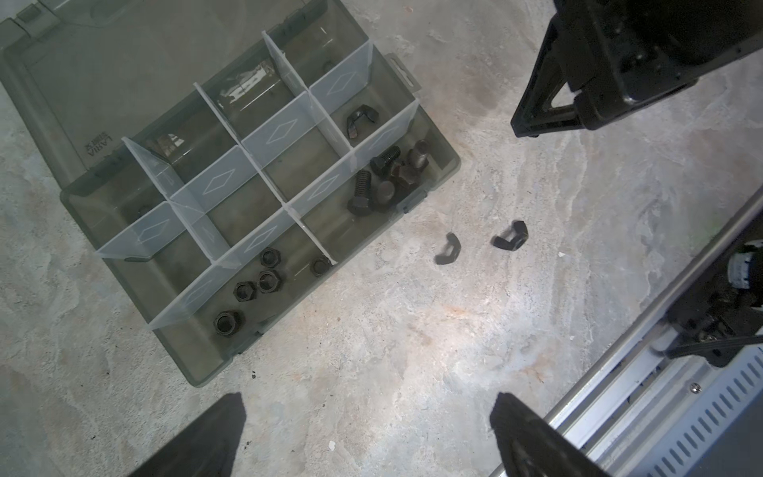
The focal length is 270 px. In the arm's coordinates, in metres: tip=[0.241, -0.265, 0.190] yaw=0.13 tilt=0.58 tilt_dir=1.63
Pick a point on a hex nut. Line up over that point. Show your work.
Hex nut: at (244, 292)
Spot straight below the gripper: (363, 321)
Offset right in the image ≈ -0.118 m
Offset up in the image ≈ 0.029 m
Image right, in the arm's axes = (cos(yaw), sin(yaw)) = (cos(0.13), sin(0.13)) = (0.992, 0.130)
Image up, in the arm's axes = (-sin(yaw), cos(yaw)) = (-0.130, 0.992)
Move = offset right * image right + offset up * image up = -0.118 * (0.992, 0.130) + 0.029 * (-0.130, 0.992) = (-0.121, 0.013) m
New position = tip + move = (0.241, -0.265) + (-0.121, 0.013) = (0.120, -0.252) m
Length of the move = sqrt((-0.121)^2 + 0.013^2) = 0.122 m
Lined up before the move (within 0.02 m)? 0.122 >= 0.02, so no
